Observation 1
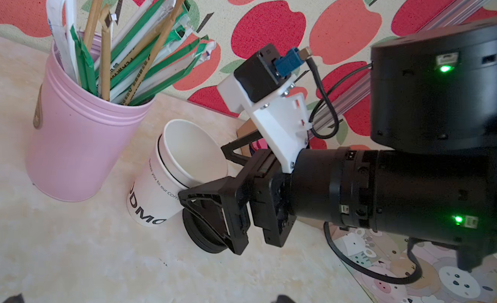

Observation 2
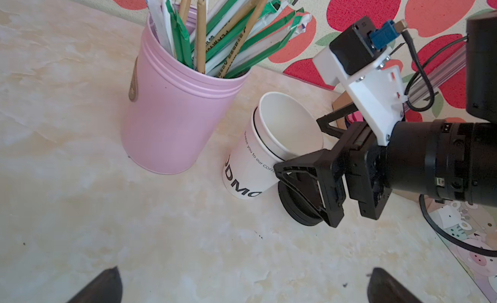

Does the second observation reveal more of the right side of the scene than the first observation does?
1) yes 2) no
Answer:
2
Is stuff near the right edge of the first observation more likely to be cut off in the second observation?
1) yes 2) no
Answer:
1
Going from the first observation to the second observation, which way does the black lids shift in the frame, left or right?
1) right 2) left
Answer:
1
